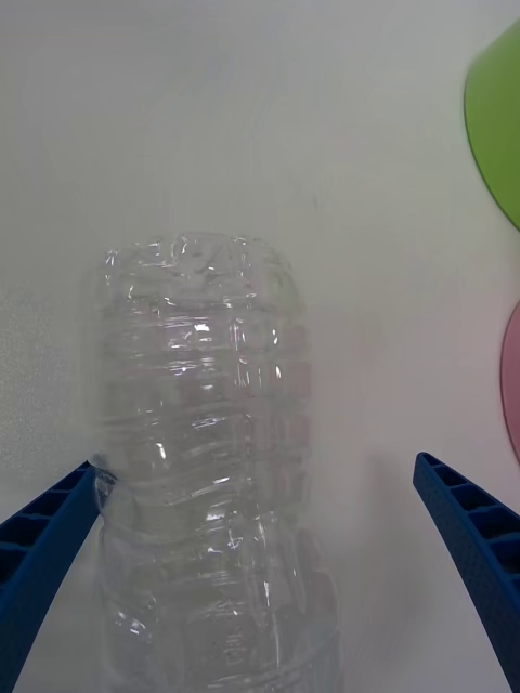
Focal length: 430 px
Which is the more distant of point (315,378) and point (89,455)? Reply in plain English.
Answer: Point (315,378) is more distant.
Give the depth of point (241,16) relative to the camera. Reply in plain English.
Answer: 0.194 m from the camera.
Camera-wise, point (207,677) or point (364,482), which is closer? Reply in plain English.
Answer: Point (207,677) is nearer the lens.
